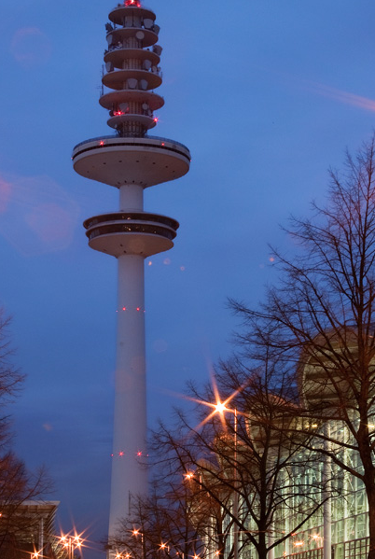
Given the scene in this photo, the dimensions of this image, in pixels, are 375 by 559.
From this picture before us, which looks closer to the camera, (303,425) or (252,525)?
(303,425)

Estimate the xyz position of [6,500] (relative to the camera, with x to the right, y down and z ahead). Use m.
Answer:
(-10.18, 12.41, 68.23)

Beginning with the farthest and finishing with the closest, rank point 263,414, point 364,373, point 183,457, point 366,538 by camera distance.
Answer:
point 366,538, point 183,457, point 263,414, point 364,373

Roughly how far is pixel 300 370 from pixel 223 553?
2057 cm

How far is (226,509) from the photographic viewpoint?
140 ft

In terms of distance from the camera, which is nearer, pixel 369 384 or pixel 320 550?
pixel 369 384

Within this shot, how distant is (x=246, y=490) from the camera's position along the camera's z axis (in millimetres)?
44511

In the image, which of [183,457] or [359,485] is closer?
[183,457]

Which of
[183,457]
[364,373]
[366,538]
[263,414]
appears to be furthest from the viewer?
[366,538]

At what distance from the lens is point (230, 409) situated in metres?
41.9

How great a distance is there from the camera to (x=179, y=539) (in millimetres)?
70132

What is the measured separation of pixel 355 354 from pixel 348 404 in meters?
1.52

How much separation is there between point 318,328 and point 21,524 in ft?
141

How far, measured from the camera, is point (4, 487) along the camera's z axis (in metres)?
65.3

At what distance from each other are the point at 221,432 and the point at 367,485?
18.4m

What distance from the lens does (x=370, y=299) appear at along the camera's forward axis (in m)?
29.8

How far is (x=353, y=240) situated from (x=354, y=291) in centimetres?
128

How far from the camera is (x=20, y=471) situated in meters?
75.4

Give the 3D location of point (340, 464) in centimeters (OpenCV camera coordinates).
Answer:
(377, 454, 2965)

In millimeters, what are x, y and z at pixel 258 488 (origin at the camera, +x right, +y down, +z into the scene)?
(2603, 7618, 44061)

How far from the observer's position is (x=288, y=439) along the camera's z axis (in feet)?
121

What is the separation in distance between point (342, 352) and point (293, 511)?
109 feet

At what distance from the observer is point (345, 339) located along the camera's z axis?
30753 millimetres
